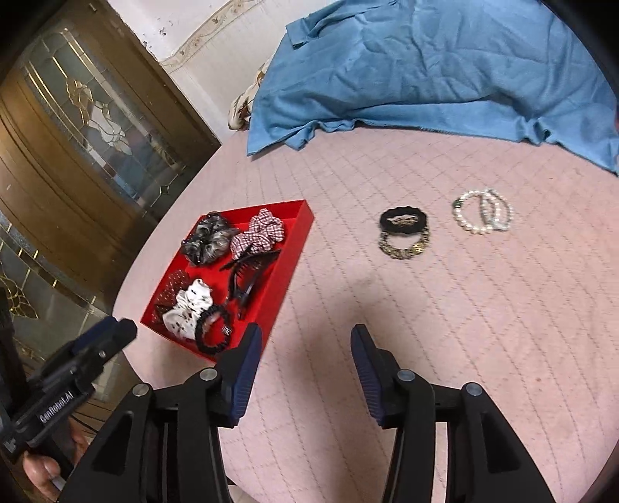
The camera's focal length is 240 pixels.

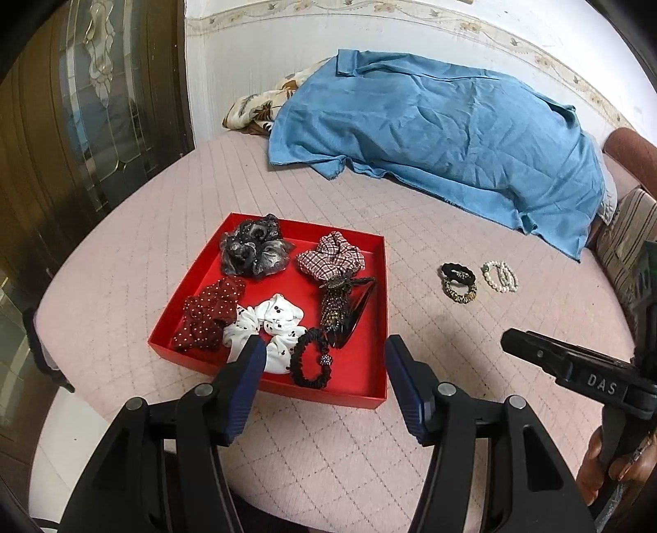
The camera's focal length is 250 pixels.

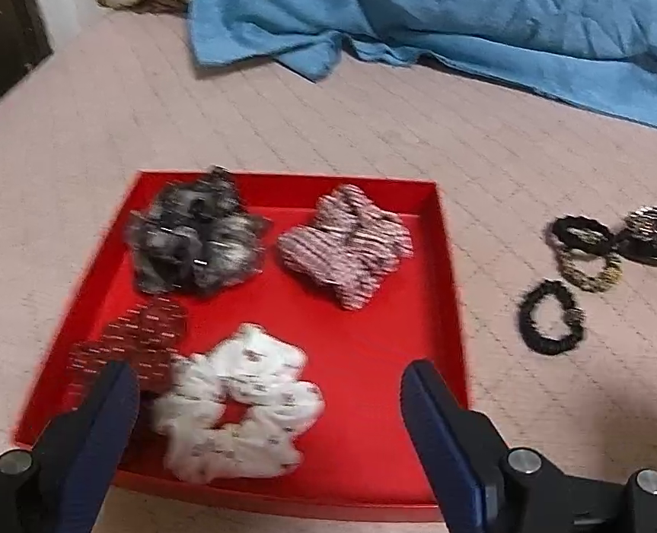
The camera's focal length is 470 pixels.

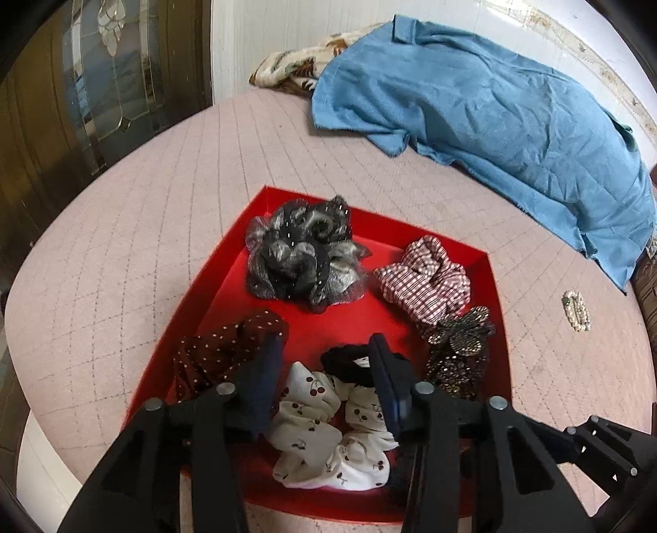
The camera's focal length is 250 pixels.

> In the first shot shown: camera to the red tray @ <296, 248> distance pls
approximately 30.0 centimetres
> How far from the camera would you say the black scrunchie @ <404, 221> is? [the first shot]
approximately 25.7 centimetres
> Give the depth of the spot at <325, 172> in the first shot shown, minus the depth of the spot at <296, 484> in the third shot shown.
17.2 centimetres
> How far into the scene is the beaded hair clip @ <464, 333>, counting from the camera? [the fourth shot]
approximately 14.4 centimetres
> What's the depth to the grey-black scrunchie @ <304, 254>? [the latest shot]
approximately 16.0 centimetres
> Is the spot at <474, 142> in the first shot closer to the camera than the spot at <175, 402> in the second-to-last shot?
no
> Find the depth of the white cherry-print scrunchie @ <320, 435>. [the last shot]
approximately 10.7 centimetres
